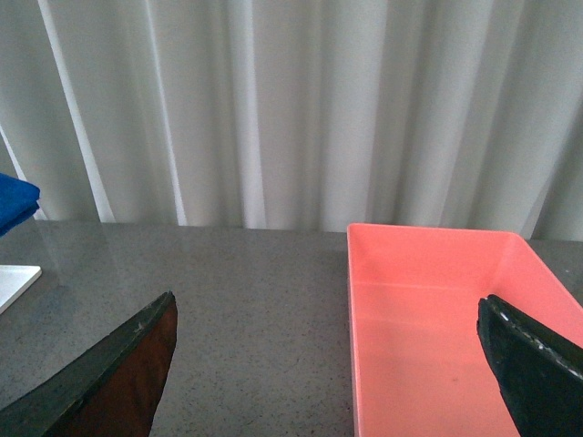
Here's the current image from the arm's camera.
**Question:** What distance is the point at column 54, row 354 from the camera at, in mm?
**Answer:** Roughly 468 mm

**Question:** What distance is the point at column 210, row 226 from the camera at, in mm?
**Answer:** Roughly 777 mm

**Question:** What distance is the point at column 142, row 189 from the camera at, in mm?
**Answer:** Roughly 773 mm

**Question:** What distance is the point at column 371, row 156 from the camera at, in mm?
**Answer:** Roughly 654 mm

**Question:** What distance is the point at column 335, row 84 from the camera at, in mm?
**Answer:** Roughly 613 mm

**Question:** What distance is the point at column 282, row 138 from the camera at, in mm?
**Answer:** Roughly 662 mm

